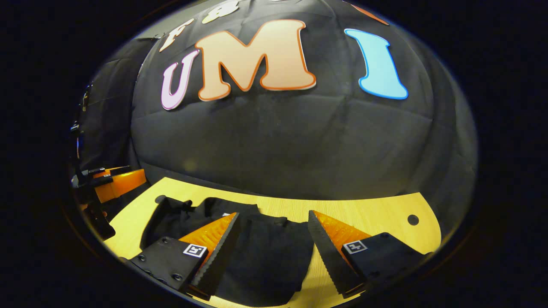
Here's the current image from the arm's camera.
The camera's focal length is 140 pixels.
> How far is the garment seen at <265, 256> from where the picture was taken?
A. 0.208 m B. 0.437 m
A. 0.208 m
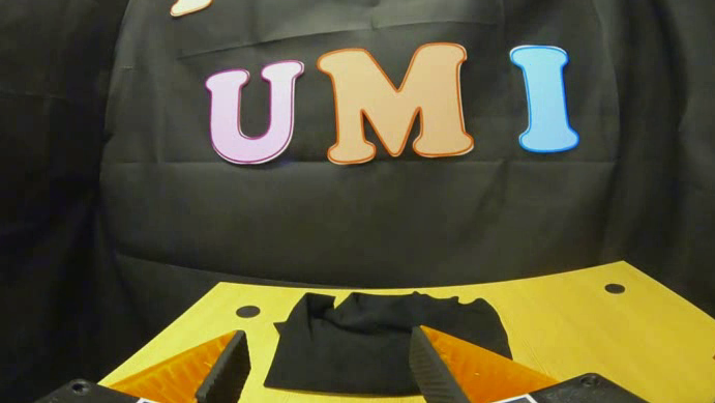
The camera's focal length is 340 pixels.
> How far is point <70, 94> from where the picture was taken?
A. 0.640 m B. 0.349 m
A. 0.640 m
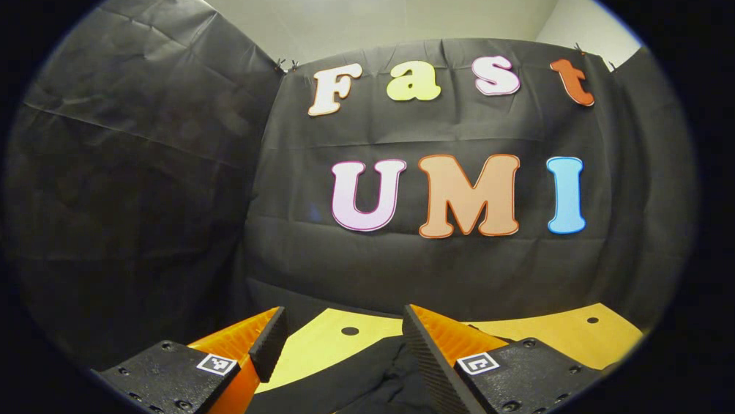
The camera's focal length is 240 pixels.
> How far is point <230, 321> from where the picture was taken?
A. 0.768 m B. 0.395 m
A. 0.768 m
